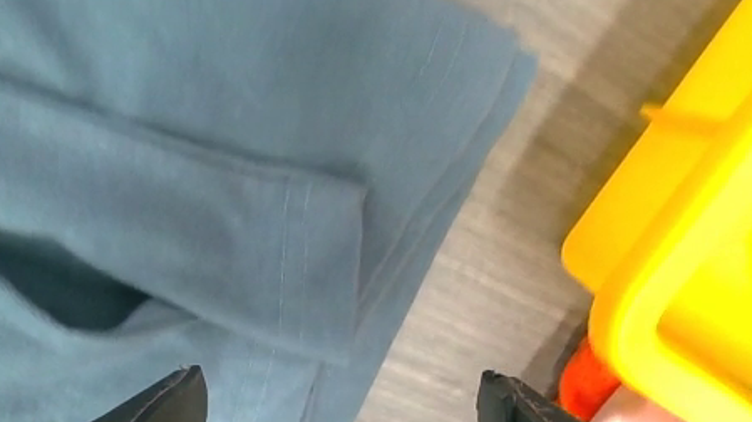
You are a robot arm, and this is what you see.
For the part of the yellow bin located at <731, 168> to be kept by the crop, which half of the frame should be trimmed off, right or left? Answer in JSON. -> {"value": "left"}
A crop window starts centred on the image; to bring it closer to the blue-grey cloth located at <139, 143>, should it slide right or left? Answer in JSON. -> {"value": "left"}
